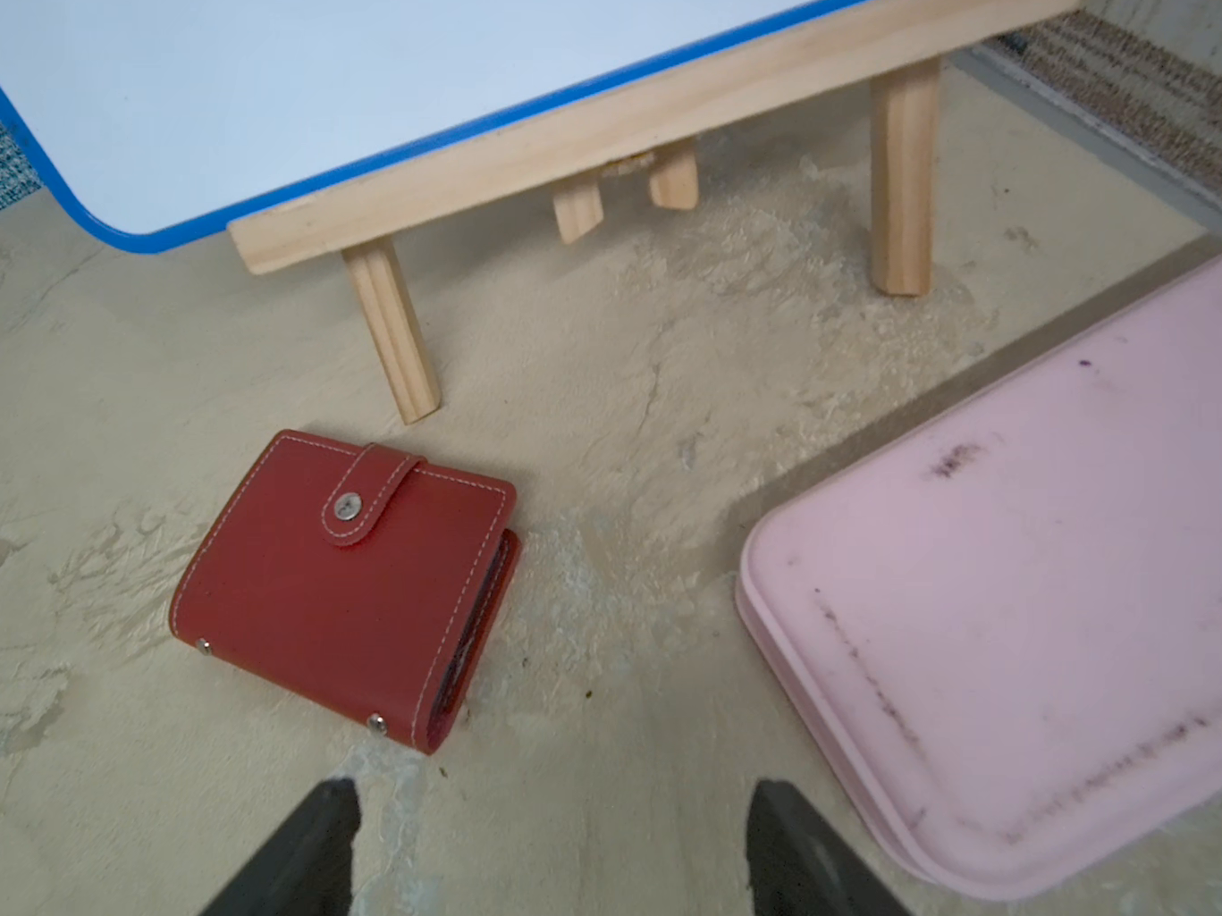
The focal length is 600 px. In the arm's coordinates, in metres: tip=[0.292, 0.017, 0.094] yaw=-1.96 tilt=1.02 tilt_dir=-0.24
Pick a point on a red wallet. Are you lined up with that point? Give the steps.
Red wallet: at (344, 586)
Where the gripper would land if it went straight down: (627, 839)
Error right in the picture ≈ -0.084 m
Error up in the picture ≈ 0.066 m
Picture right, in the arm's axes = (cos(yaw), sin(yaw)) = (cos(-1.96), sin(-1.96)) = (-0.379, -0.925)
Picture up, in the arm's axes = (-sin(yaw), cos(yaw)) = (0.925, -0.379)
Move = error right · picture right + error up · picture up = -0.084 · (-0.379, -0.925) + 0.066 · (0.925, -0.379) = (0.093, 0.053) m
Target = tip + move = (0.292, 0.017) + (0.093, 0.053) = (0.385, 0.070) m
Distance to move = √(0.093² + 0.053²) = 0.107 m
Lined up (within 0.02 m)? 0.107 ≥ 0.02, so no
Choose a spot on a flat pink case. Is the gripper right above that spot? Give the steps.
Flat pink case: at (1095, 541)
Where the gripper would land if it went straight down: (627, 839)
Error right in the picture ≈ 0.117 m
Error up in the picture ≈ 0.055 m
Picture right, in the arm's axes = (cos(yaw), sin(yaw)) = (cos(-1.96), sin(-1.96)) = (-0.379, -0.925)
Picture up, in the arm's axes = (-sin(yaw), cos(yaw)) = (0.925, -0.379)
Move = error right · picture right + error up · picture up = 0.117 · (-0.379, -0.925) + 0.055 · (0.925, -0.379) = (0.007, -0.129) m
Target = tip + move = (0.292, 0.017) + (0.007, -0.129) = (0.299, -0.112) m
Distance to move = √(0.007² + (-0.129)²) = 0.129 m
Lined up (within 0.02 m)? 0.129 ≥ 0.02, so no
